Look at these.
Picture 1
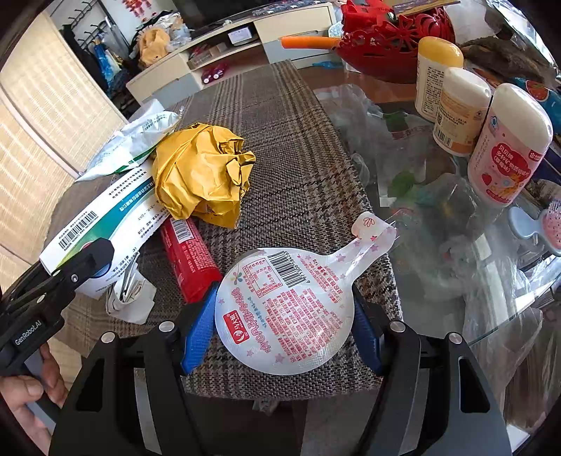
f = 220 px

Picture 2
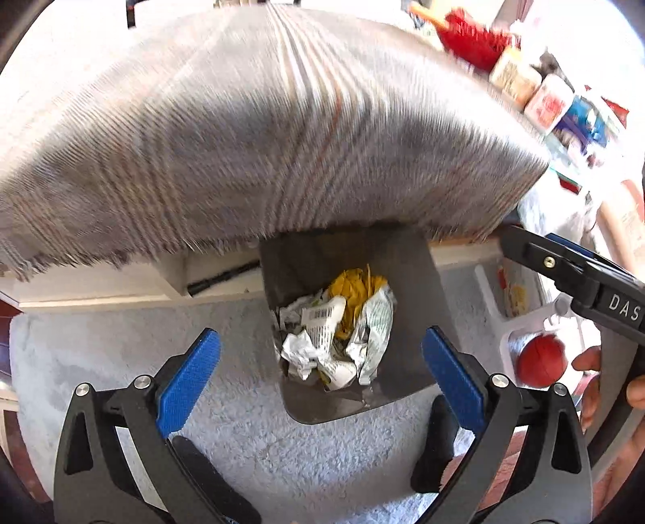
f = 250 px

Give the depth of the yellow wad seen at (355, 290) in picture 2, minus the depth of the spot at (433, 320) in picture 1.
123 mm
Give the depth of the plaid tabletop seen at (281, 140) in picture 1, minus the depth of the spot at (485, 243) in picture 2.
-346 mm
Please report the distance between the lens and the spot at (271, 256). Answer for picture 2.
about 235 mm
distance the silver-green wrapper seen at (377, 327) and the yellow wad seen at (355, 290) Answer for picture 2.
about 61 mm
